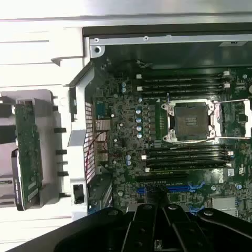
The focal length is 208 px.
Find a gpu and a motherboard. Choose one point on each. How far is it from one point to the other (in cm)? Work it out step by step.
Gpu: at (29, 150), depth ≈ 31.7 cm
Motherboard: at (189, 131), depth ≈ 36.0 cm
Difference across the image ≈ 25.6 cm
Depth difference = 36.0 - 31.7 = 4.3 cm
Total distance = √(difference across the image² + depth difference²) = √(25.6² + 4.3²) = 26.0 cm
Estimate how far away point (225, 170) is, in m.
0.37
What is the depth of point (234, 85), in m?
0.36
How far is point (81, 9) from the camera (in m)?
0.37
